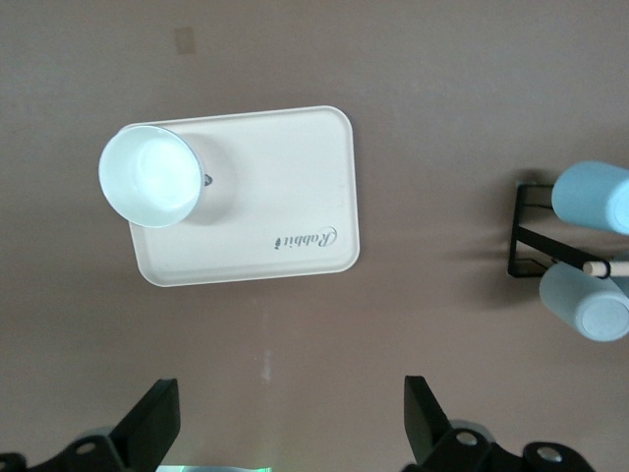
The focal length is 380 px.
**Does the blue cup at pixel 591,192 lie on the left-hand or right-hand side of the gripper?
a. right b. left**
a.

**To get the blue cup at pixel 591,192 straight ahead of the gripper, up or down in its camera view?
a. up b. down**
a.

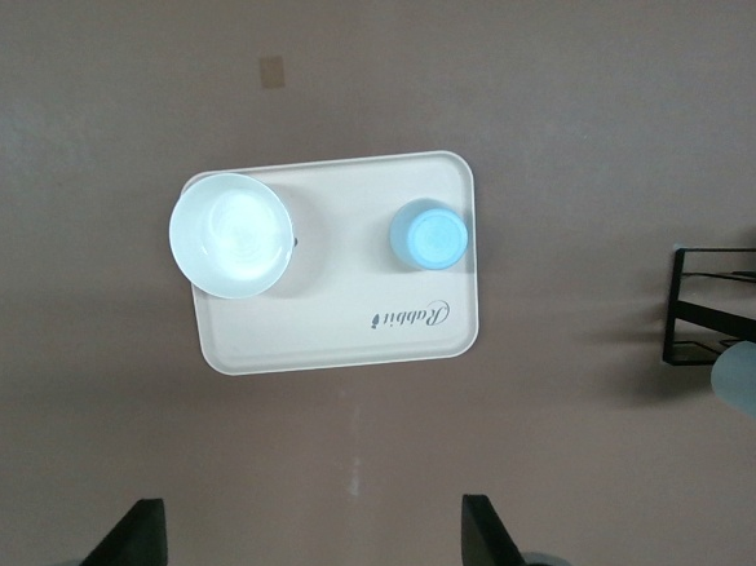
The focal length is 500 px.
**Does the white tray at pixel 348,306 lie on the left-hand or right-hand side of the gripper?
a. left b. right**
b.

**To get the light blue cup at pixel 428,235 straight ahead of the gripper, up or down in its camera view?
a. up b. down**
a.

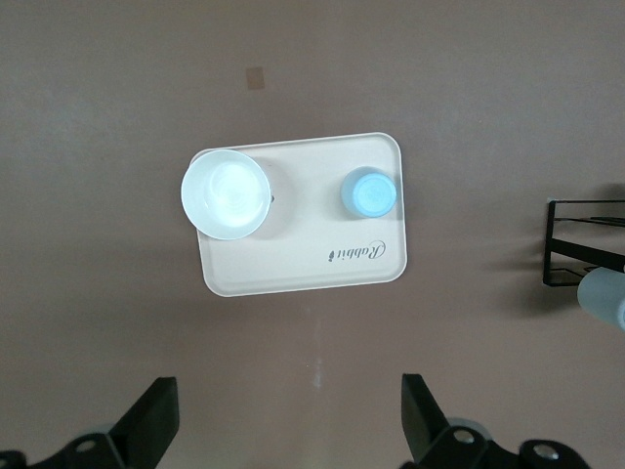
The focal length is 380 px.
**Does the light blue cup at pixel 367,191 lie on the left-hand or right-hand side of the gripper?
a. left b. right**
b.

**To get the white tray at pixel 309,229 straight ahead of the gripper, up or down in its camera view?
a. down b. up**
b.

